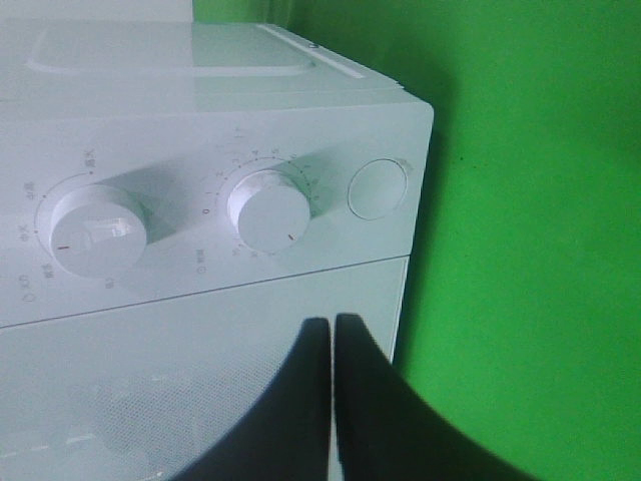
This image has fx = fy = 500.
How do point (381, 451) and the round button seen at (378, 186) compare, which is closer to the camera? Answer in a sentence. Answer: Between point (381, 451) and the round button seen at (378, 186), the one closer to the camera is point (381, 451).
Calculate the distance from the round button seen at (378, 186) to point (341, 130). Answer in a sentence. Answer: A string stretched from the round button seen at (378, 186) to point (341, 130) would measure 3.8 centimeters.
Estimate depth: point (262, 439). Tell me briefly. Answer: Point (262, 439) sits 6.9 centimeters from the camera.
